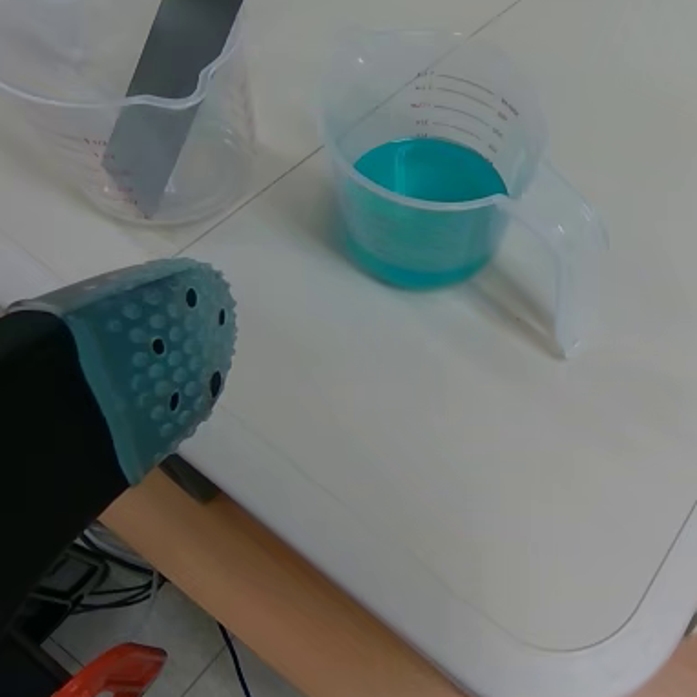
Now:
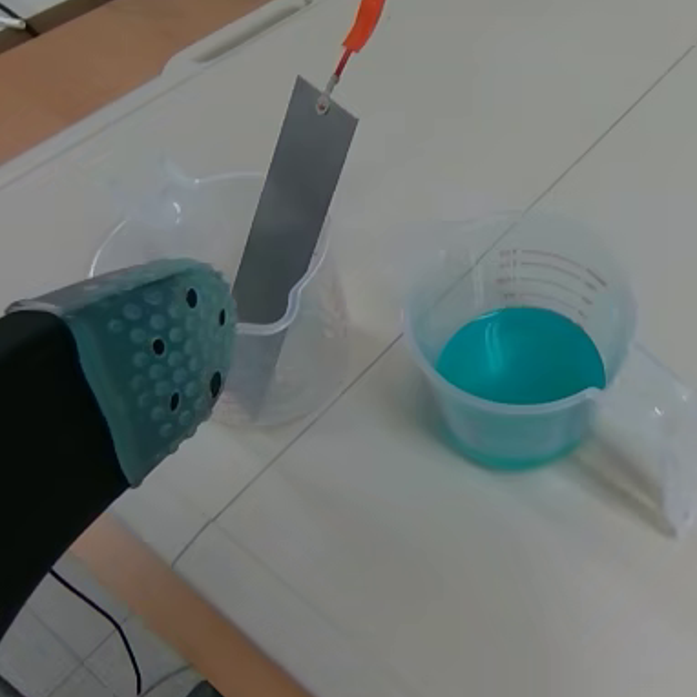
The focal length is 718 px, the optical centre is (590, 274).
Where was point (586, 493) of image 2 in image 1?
[482, 316]
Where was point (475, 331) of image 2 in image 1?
[387, 151]
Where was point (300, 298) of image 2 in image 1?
[210, 81]
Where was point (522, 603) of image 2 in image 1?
[414, 405]
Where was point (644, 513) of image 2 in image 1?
[535, 337]
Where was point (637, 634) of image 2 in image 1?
[519, 438]
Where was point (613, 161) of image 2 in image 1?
[533, 21]
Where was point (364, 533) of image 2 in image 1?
[261, 334]
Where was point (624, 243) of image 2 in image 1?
[537, 98]
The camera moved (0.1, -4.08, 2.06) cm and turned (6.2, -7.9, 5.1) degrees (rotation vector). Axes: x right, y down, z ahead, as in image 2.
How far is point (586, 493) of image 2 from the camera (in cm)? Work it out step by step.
Same point in image 1: (482, 316)
Lens distortion: small
Without the rotation = (482, 316) rotated by (-6.2, 7.9, -5.1) degrees = (589, 399)
Disparity in y = 399 - 493 = -94 px
Pixels from centre = 399 - 274 = 125 px
Depth = (focal length * move down - pixels from centre * move ahead) / disparity = (718 * (-4.08) - 125 * 2.06) / (-94) = (-2929.44 - 257.5) / (-94) = -3186.94 / (-94) = 33.9 cm
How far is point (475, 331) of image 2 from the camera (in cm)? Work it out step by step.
Same point in image 1: (387, 151)
Lens distortion: small
Without the rotation = (387, 151) rotated by (-6.2, 7.9, -5.1) degrees = (486, 246)
Disparity in y = 246 - 331 = -85 px
Pixels from centre = 246 - 274 = -28 px
Depth = (focal length * move down - pixels from centre * move ahead) / disparity = (718 * (-4.08) - (-28) * 2.06) / (-85) = (-2929.44 - (-57.68)) / (-85) = -2871.76 / (-85) = 33.8 cm
